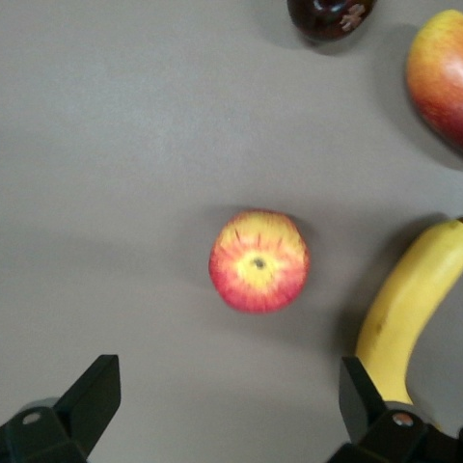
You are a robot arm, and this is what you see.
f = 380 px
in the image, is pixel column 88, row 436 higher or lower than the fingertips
Pixel column 88, row 436 is lower in the image.
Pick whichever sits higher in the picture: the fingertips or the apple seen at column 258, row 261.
In the picture, the apple seen at column 258, row 261 appears higher than the fingertips.
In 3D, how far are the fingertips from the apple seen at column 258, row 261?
10.1 cm in a straight line.
